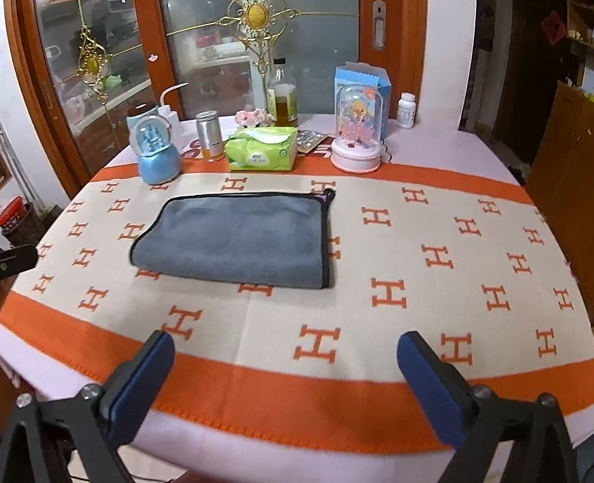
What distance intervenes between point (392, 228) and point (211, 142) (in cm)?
42.7

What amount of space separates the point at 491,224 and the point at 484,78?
3.25 m

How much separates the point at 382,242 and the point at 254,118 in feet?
1.42

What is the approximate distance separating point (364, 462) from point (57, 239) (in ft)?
2.30

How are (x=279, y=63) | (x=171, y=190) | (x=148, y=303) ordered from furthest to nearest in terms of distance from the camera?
(x=279, y=63), (x=171, y=190), (x=148, y=303)

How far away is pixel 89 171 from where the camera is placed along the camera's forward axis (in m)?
1.11

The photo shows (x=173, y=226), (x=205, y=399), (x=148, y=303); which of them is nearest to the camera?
(x=205, y=399)

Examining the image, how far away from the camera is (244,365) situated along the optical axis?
28.2cm

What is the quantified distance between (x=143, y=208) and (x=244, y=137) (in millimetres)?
254

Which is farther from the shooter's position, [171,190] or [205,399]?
[171,190]

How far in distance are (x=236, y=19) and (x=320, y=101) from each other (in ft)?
1.29

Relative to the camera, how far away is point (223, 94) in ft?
2.72

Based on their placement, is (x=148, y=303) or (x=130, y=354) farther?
(x=148, y=303)

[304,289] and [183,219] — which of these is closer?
[304,289]

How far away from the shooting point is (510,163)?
228.8cm

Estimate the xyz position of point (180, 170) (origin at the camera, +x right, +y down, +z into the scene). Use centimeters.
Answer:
(-26.8, -16.7, 58.4)

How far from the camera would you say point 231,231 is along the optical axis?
1.371 ft

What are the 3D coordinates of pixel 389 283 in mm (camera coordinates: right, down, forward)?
(126, 56, 354)

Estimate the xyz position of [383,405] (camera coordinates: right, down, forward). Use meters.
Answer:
(0.094, 0.172, 0.243)

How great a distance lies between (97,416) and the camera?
2.20 inches

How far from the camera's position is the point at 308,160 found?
0.58 metres

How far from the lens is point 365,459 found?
203 mm

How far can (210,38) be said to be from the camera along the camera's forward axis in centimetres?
67.1
